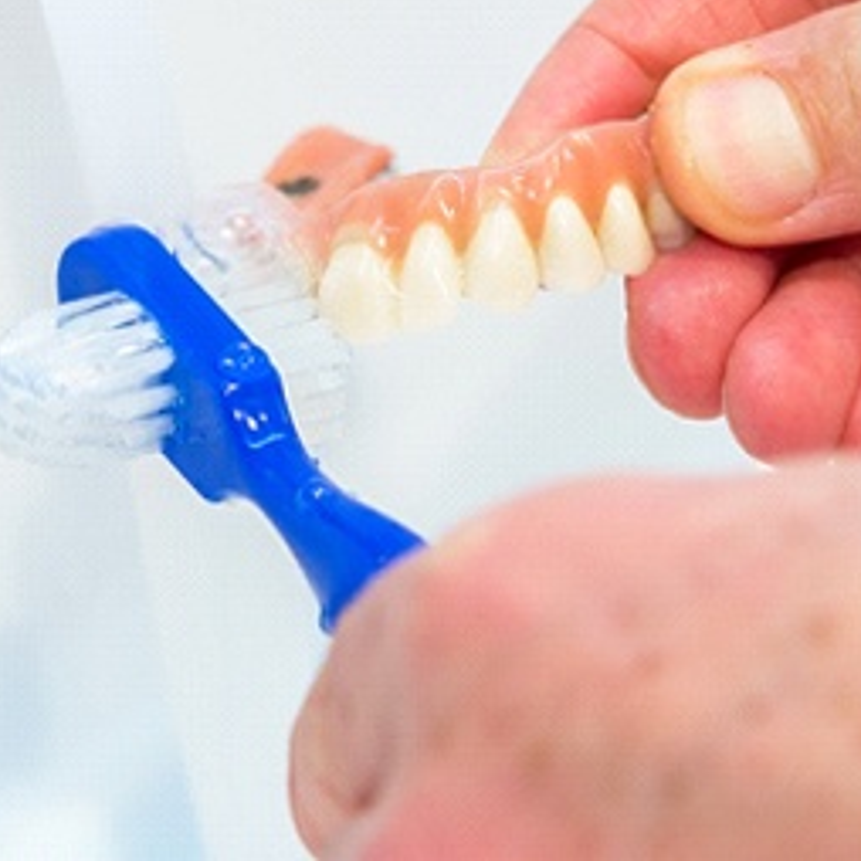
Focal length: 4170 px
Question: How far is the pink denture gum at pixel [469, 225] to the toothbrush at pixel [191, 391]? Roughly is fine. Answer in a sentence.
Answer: It's about 4cm.

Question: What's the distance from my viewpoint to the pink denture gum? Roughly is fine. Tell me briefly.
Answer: Somewhere near 44cm.

